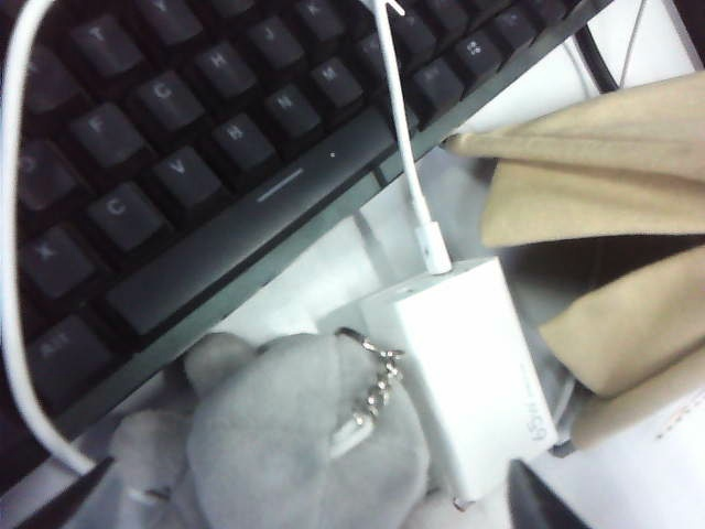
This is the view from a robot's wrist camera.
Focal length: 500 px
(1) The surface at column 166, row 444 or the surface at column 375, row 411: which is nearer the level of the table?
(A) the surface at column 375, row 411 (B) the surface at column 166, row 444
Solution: B
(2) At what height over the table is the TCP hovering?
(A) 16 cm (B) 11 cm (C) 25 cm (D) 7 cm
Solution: D
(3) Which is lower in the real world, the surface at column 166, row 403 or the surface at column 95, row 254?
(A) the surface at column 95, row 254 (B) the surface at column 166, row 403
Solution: B
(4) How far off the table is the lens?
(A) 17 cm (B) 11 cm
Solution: A
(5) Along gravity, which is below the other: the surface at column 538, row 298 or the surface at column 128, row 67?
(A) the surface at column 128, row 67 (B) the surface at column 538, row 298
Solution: B
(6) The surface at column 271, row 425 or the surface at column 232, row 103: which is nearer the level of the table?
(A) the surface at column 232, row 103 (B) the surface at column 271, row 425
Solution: A
